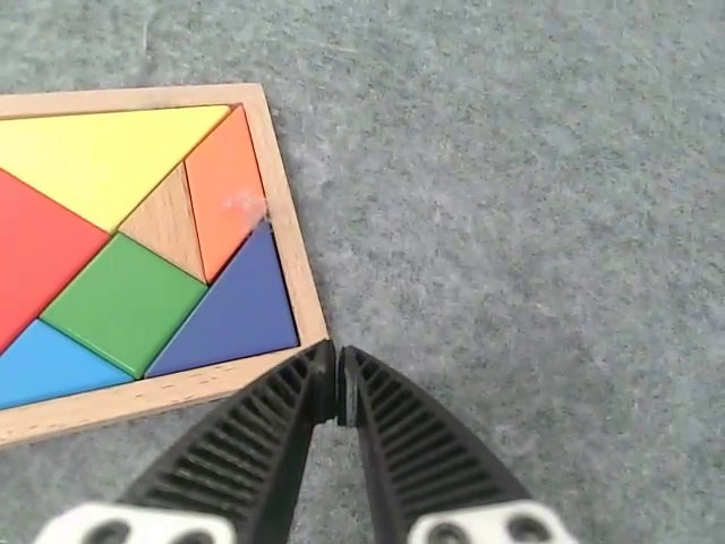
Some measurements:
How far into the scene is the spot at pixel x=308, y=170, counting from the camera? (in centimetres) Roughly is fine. That's 21 centimeters.
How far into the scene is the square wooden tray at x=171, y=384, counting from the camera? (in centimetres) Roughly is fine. That's 16 centimeters.
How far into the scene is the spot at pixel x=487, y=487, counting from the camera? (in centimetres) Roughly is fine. That's 8 centimeters.
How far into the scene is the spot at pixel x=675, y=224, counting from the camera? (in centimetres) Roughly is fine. That's 24 centimeters.
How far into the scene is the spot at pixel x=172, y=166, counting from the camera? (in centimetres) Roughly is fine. That's 19 centimeters.
